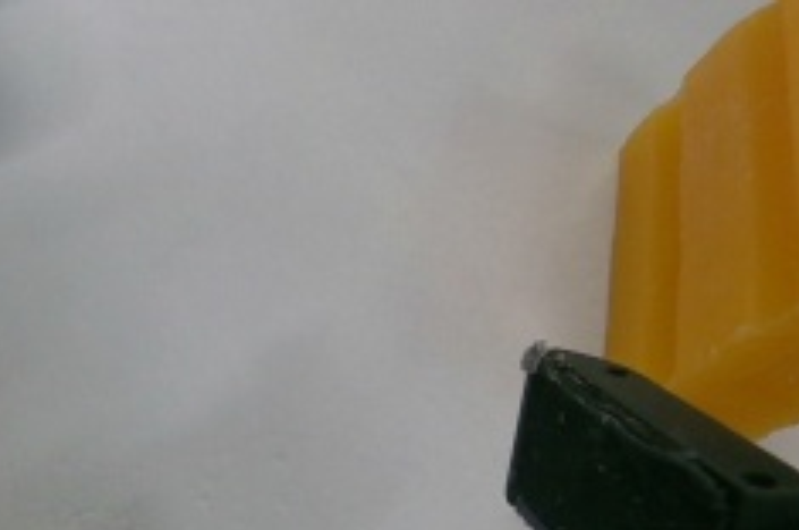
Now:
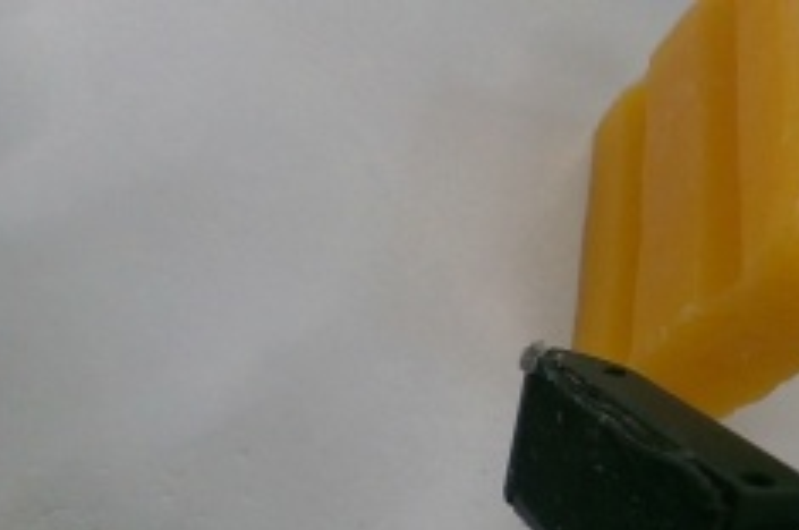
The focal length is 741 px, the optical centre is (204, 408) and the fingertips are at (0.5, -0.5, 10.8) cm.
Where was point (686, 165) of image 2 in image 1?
[733, 185]
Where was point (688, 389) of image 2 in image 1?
[727, 408]
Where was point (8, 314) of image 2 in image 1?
[29, 302]
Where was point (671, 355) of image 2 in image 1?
[719, 375]
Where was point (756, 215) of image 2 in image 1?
out of view
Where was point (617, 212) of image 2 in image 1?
[651, 230]
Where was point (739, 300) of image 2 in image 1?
[798, 322]
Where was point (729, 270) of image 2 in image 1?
[789, 291]
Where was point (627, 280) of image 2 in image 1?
[665, 298]
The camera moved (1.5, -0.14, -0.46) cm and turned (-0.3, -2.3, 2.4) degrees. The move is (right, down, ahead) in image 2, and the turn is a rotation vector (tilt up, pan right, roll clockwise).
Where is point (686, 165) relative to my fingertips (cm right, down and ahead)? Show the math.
Match in image 1: (733, 185)
Lens distortion: small
With the camera's turn undone = (733, 185) rotated by (0.3, 2.3, -2.4) degrees = (770, 151)
Disparity in x = 770 - 686 = 84 px
Pixels from centre = 770 - 204 = 566 px
Depth = (focal length × move right - pixels from centre × move ahead) / disparity = (741 × 1.5 - 566 × (-0.46)) / 84 = (1111.5 - (-260.36)) / 84 = 1371.86 / 84 = 16.3 cm
Right of the camera = (x - centre x) × depth / focal length = (686 - 204) × 16.3 / 741 = 10.6 cm
Down from the camera = (y - centre y) × depth / focal length = (165 - 408) × 16.3 / 741 = -5.3 cm
Offset = (right, down, depth) - fingertips = (10.6, -5.3, 16.3) - (0.5, -0.5, 10.8) = (10.1, -4.8, 5.5) cm
Is that point where the fingertips would close? no
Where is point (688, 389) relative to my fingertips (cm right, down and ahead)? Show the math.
Match in image 1: (727, 408)
Lens distortion: small
With the camera's turn undone = (727, 408) rotated by (0.3, 2.3, -2.4) degrees = (772, 381)
Disparity in x = 772 - 688 = 84 px
Pixels from centre = 772 - 204 = 568 px
Depth = (focal length × move right - pixels from centre × move ahead) / disparity = (741 × 1.5 - 568 × (-0.46)) / 84 = (1111.5 - (-261.28)) / 84 = 1372.78 / 84 = 16.3 cm
Right of the camera ≈ 10.8 cm
Down from the camera ≈ -0.4 cm
Offset = (right, down, depth) - fingertips = (10.8, -0.4, 16.3) - (0.5, -0.5, 10.8) = (10.3, 0.1, 5.5) cm
Is that point where the fingertips would close? no
